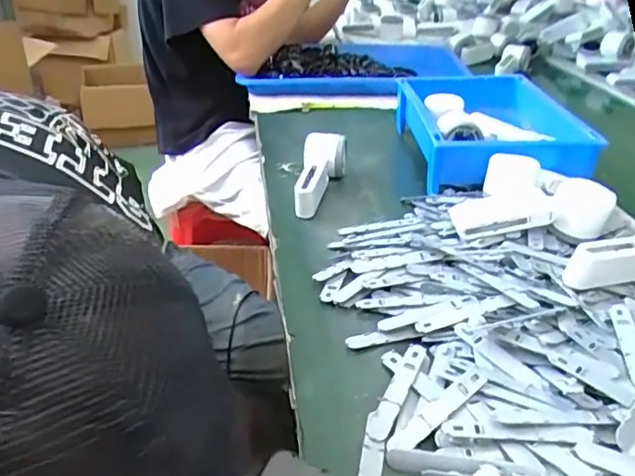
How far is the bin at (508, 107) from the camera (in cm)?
84.0
